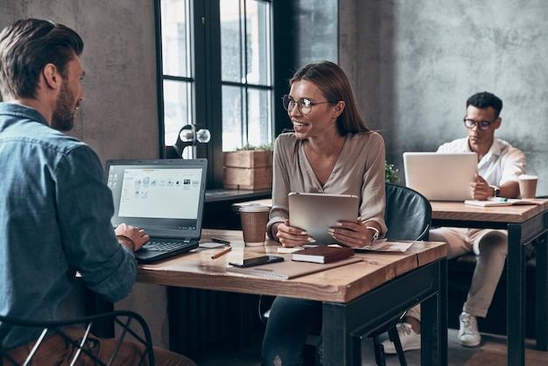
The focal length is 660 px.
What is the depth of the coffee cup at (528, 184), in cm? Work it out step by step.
Edge pixels: (528, 174), (528, 198)
Actual size across the line of sight ≈ 12.8 cm
Size in pixels = 198 - 174 = 24 px
Distance = focal length × actual size / size in pixels = 660 × 12.8 / 24 = 352.0 cm
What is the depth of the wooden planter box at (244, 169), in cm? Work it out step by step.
Edge pixels: (223, 169), (272, 169)
Actual size across the line of sight ≈ 29.4 cm
Size in pixels = 272 - 223 = 49 px
Distance = focal length × actual size / size in pixels = 660 × 29.4 / 49 = 396.0 cm
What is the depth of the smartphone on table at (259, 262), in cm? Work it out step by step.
Edge pixels: (230, 265), (282, 257)
Actual size across the line of sight ≈ 14.4 cm
Size in pixels = √((282 - 230)² + (265 - 257)²) = 53 px
Distance = focal length × actual size / size in pixels = 660 × 14.4 / 53 = 179.3 cm
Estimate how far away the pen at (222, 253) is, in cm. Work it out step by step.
Edge pixels: (211, 258), (232, 247)
Actual size across the line of sight ≈ 7.1 cm
Size in pixels = √((232 - 211)² + (258 - 247)²) = 24 px
Distance = focal length × actual size / size in pixels = 660 × 7.1 / 24 = 195.2 cm
